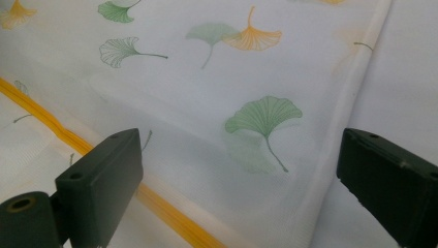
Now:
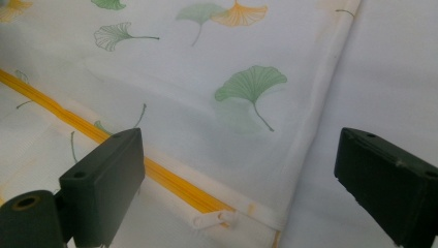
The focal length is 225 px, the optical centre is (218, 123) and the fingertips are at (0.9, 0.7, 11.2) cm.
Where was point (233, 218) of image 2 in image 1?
out of view
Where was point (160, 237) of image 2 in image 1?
out of view
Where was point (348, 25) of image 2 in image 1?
[367, 58]
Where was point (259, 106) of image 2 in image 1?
[272, 142]
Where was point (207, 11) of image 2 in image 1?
[218, 32]
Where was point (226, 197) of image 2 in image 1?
[236, 246]
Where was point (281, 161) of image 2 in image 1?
[295, 208]
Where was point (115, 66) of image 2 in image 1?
[120, 85]
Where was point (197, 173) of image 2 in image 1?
[204, 212]
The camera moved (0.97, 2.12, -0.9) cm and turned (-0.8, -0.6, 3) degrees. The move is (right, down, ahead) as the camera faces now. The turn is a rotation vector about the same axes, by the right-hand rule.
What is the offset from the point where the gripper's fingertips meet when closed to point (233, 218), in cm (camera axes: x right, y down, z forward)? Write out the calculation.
Same point in image 1: out of view, so can't triangulate
Depth: about 13.3 cm
Right of the camera = (x - centre x) * depth / focal length = (233 - 218) * 13.3 / 225 = 0.9 cm
Down from the camera = (y - centre y) * depth / focal length = (218 - 123) * 13.3 / 225 = 5.6 cm
From the fingertips = (right, down, depth) - fingertips = (0.9, 5.6, 13.3) - (0.9, 0.7, 11.2) = (0.0, 4.9, 2.1) cm
Between the fingers? no
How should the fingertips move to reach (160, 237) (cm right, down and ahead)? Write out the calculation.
Same point in image 1: out of view, so can't triangulate
Depth: about 13.7 cm
Right of the camera = (x - centre x) * depth / focal length = (160 - 218) * 13.7 / 225 = -3.5 cm
Down from the camera = (y - centre y) * depth / focal length = (237 - 123) * 13.7 / 225 = 6.9 cm
From the fingertips = (right, down, depth) - fingertips = (-3.5, 6.9, 13.7) - (0.9, 0.7, 11.2) = (-4.4, 6.2, 2.5) cm
Between the fingers? no
